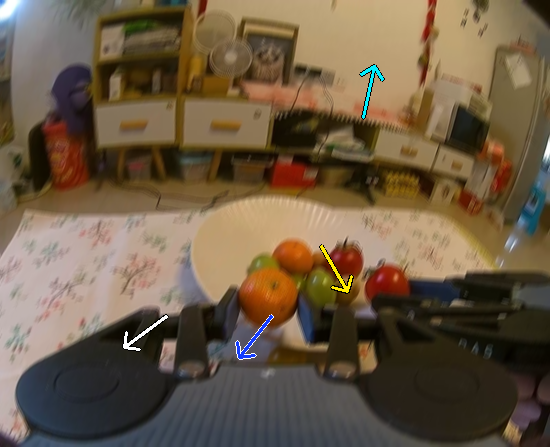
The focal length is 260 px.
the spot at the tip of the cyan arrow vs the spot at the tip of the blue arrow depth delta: 939 millimeters
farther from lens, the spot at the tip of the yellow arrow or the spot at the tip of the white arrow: the spot at the tip of the yellow arrow
